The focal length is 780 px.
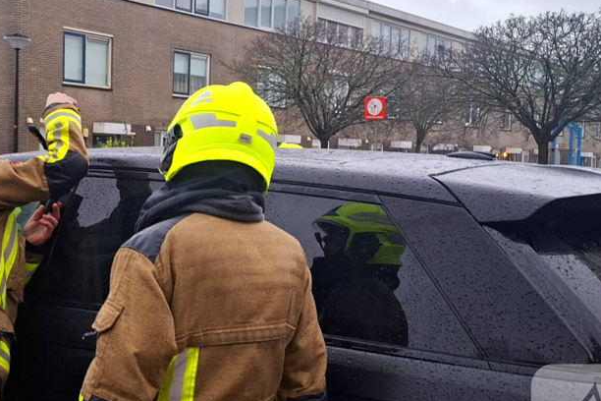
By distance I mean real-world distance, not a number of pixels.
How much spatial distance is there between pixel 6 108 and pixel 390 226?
925 inches

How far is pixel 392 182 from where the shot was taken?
2.31 metres

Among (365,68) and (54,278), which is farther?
(365,68)

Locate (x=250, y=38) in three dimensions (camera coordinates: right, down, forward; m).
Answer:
(-1.97, -6.42, 30.66)

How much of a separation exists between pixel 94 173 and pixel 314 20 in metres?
26.6

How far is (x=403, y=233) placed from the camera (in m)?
2.21

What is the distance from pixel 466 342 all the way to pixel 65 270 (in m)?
1.53

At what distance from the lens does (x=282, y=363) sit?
2.01 metres

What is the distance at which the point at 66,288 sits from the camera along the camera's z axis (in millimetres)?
2786

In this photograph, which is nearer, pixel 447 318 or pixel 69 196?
pixel 447 318

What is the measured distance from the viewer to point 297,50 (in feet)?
76.2

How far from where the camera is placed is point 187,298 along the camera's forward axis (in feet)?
6.14

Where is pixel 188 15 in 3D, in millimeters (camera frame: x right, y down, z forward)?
(-4168, -6863, 28467)

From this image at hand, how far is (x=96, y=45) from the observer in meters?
25.7

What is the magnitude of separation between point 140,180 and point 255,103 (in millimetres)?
903

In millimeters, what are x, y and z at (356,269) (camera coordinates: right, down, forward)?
(164, 202, 2283)

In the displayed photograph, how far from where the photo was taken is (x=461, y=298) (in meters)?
2.05

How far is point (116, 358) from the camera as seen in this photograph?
1780 mm

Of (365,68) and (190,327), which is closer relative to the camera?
(190,327)

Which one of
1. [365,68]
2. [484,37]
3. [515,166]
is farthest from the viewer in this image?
[365,68]

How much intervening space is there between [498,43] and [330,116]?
5434 mm

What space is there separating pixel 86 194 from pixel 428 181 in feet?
4.47

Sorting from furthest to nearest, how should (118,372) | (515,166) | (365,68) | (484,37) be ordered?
(365,68) → (484,37) → (515,166) → (118,372)
